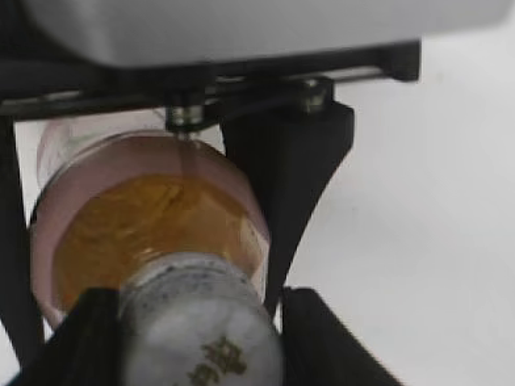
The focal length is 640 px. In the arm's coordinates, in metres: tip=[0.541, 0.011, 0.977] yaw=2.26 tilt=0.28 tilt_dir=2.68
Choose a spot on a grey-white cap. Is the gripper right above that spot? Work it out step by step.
Grey-white cap: pixel (199, 368)
Spot straight below the gripper: (201, 341)
Offset right in the picture ~ -0.006 m
Offset up in the picture ~ 0.006 m (measured parallel to the ground, though from here the point appears below the landing spot)
Picture right, in the arm's axes = (cos(yaw), sin(yaw)) = (cos(2.26), sin(2.26)) = (-0.636, 0.772)
Picture up, in the arm's axes = (-sin(yaw), cos(yaw)) = (-0.772, -0.636)
Move = offset right * picture right + offset up * picture up = -0.006 * (-0.636, 0.772) + 0.006 * (-0.772, -0.636) = (-0.001, -0.008) m
New position = tip + move = (0.541, 0.011) + (-0.001, -0.008) = (0.540, 0.003) m
Length of the move = sqrt((-0.001)**2 + (-0.008)**2) = 0.008 m
Lined up (within 0.02 m)? 0.008 < 0.02, so yes
